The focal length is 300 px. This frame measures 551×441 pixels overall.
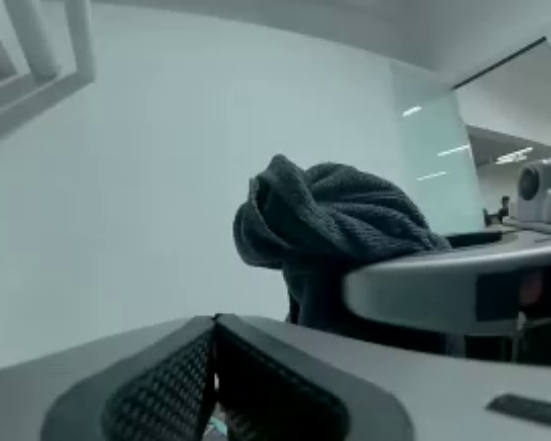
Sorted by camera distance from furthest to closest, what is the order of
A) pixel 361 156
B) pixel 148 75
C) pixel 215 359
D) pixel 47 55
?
pixel 361 156 > pixel 148 75 > pixel 47 55 > pixel 215 359

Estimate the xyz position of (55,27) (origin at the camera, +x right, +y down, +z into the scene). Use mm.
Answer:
(-1115, -983, 1110)

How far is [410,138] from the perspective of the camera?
2.03m

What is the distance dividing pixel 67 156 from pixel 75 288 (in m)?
0.57

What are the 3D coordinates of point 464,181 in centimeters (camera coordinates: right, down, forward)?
(143.1, -25.0, 220.2)

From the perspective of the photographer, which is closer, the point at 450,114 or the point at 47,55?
the point at 47,55

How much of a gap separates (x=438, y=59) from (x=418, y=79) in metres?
0.35

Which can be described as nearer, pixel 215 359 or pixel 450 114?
pixel 215 359

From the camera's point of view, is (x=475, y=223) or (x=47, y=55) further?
(x=475, y=223)

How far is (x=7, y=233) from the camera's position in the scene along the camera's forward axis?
3.195ft

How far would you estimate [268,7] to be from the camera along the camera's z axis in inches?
72.15

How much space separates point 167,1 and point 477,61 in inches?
90.72

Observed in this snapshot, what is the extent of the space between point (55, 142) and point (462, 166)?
264.7cm

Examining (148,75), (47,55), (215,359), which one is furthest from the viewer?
(148,75)

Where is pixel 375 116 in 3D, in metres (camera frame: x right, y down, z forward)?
(0.671, -0.656, 1.925)

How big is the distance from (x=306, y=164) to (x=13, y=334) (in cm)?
159.3

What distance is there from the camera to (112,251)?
1.16 meters

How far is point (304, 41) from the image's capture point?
5.830 ft

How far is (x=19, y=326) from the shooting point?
965mm

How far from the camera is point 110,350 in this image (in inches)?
3.00

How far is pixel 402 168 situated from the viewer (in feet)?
6.39

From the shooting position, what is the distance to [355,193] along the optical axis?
0.14m

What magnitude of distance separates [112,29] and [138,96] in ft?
1.49
